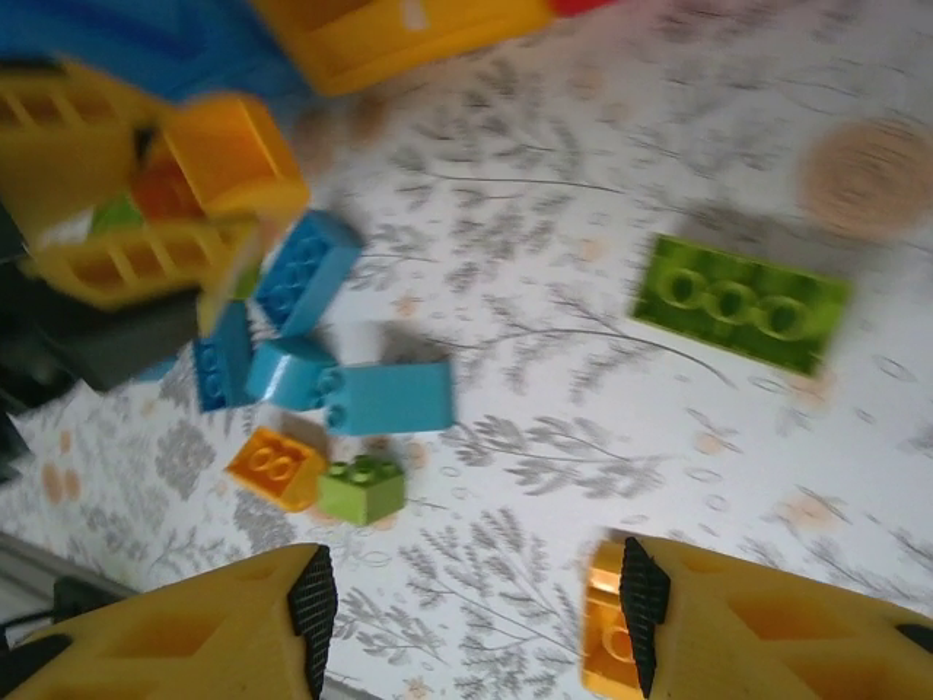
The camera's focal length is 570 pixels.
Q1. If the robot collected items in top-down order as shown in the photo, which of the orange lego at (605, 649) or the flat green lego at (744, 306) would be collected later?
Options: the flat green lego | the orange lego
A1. the orange lego

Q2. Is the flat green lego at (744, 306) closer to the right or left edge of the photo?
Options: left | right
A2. right

